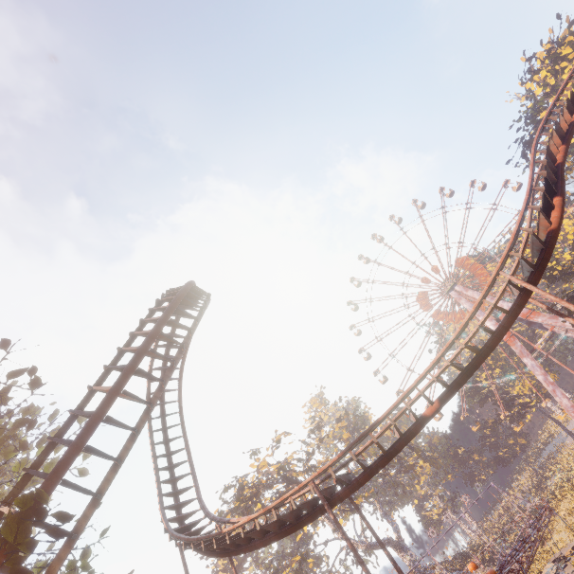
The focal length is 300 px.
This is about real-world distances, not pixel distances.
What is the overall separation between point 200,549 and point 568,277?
43.1m

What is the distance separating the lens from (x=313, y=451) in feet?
130

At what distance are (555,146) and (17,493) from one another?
23.5 meters

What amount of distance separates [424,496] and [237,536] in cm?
7163

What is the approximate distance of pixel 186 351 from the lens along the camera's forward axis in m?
22.0

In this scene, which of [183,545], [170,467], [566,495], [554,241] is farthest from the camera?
[566,495]

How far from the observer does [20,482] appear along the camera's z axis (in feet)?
29.0

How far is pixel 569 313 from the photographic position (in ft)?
100

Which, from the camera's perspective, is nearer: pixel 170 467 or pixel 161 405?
pixel 170 467

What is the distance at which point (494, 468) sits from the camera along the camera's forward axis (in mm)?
64607

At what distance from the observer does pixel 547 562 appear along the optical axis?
26397 mm

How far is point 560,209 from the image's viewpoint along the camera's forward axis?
10947 millimetres

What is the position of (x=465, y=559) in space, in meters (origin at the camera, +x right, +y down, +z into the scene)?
(24.19, 36.84, 40.80)

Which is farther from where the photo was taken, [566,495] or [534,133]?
[534,133]

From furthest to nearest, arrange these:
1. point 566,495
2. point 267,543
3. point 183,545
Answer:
1. point 566,495
2. point 183,545
3. point 267,543

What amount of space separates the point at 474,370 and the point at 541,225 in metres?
5.92

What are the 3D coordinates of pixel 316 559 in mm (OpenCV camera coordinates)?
(5563, 50168, 56205)

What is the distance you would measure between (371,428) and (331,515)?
3086mm

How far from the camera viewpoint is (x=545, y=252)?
10.5 meters

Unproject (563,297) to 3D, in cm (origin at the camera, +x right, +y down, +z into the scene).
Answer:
(2961, 117, 3181)

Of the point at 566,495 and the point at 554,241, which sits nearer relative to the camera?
the point at 554,241

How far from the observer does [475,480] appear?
6498cm

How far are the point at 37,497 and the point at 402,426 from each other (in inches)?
3075
